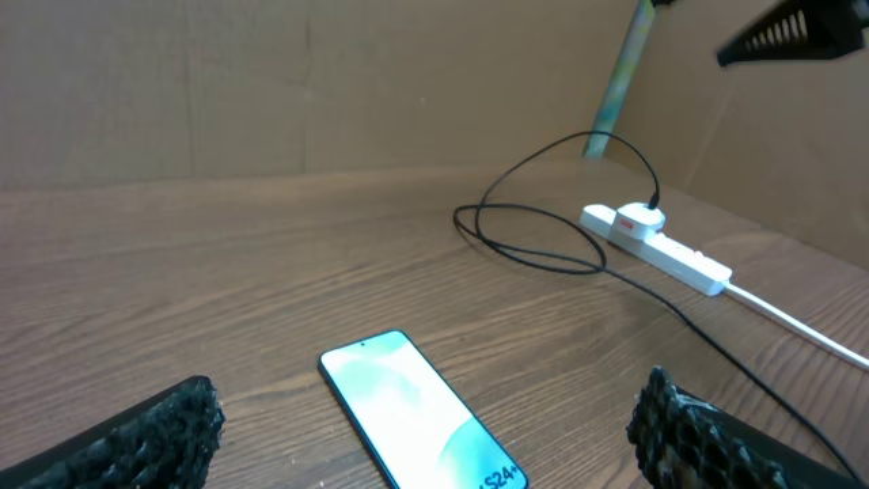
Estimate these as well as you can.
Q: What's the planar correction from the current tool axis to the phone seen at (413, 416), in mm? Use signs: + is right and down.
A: (-14, 162)
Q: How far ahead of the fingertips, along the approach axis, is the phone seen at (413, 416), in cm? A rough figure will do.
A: 15
